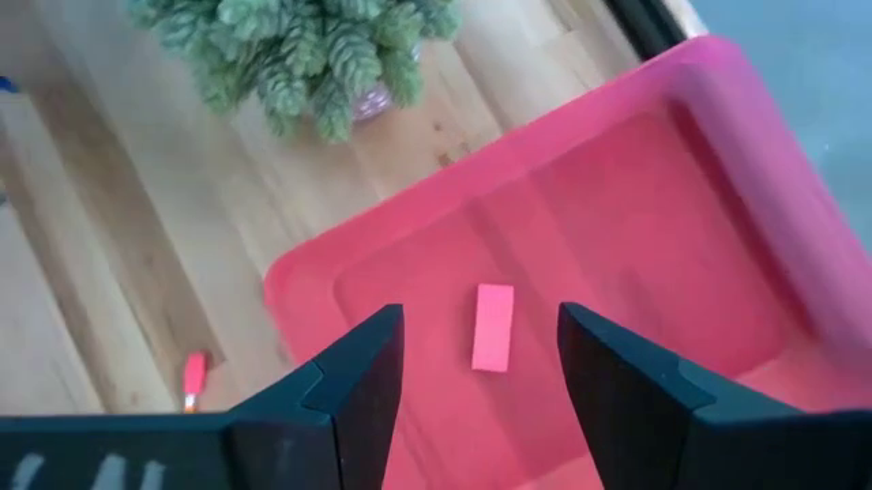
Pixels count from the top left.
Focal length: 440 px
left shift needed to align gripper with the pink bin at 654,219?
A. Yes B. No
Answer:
B. No
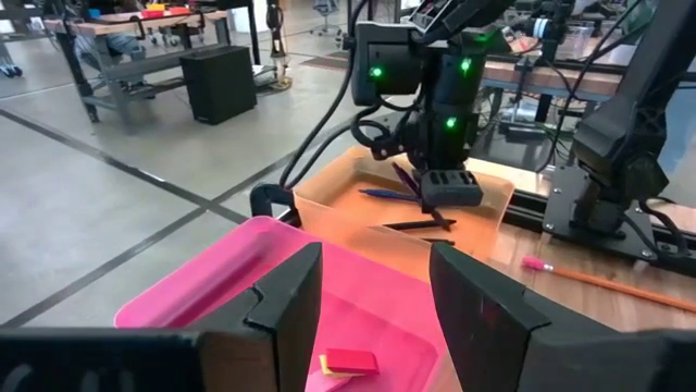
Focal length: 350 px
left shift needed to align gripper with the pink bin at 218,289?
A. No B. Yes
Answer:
B. Yes
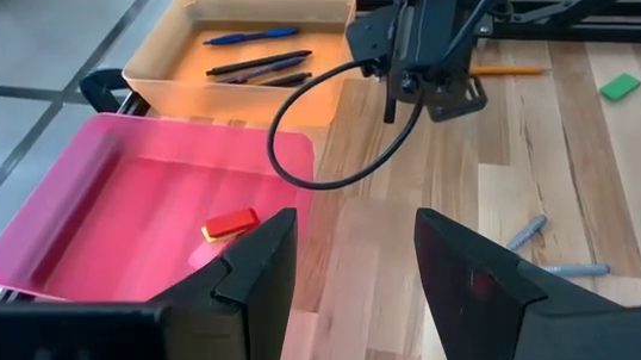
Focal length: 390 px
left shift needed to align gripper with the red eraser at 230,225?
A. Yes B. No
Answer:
A. Yes
